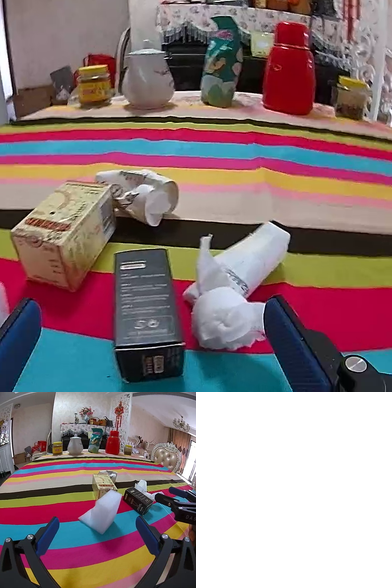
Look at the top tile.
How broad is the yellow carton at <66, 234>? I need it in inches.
2.7 in
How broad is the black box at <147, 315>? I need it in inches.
1.5 in
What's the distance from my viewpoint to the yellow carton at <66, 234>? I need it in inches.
8.8 in
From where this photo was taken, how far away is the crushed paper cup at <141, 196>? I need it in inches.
11.5 in
